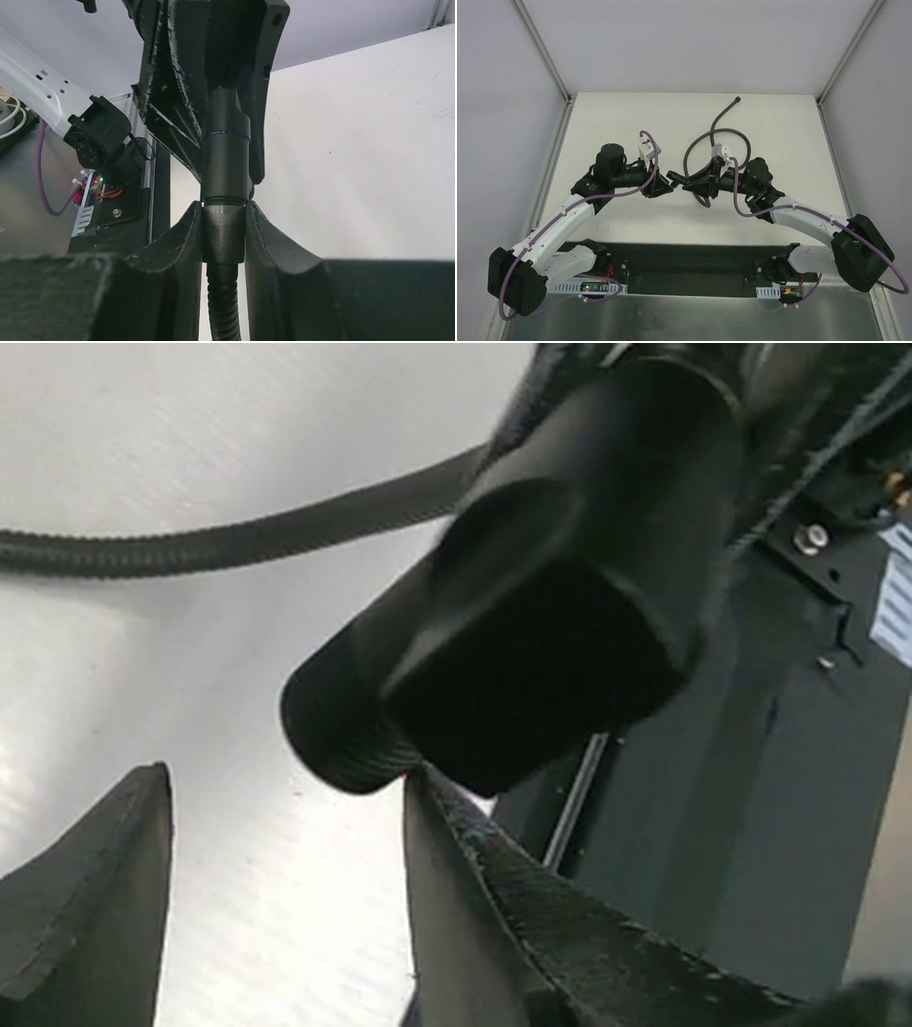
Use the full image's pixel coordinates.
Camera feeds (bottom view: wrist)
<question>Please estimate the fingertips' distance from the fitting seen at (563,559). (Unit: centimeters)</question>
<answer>7.8 centimeters</answer>
